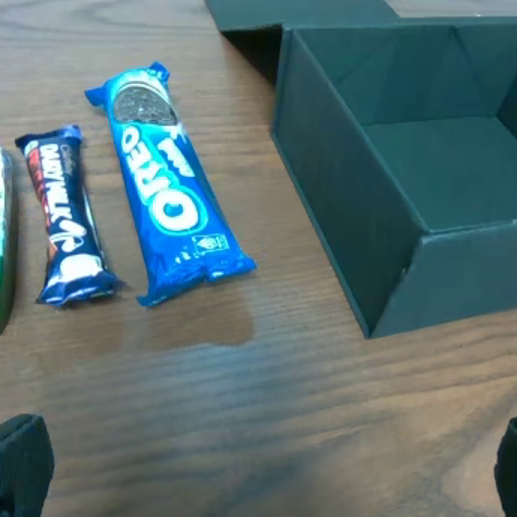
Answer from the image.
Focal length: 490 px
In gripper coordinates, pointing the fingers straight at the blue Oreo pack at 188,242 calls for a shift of 4.0 centimetres left and 2.0 centimetres down.
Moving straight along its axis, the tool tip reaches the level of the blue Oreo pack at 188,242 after 15.0 centimetres.
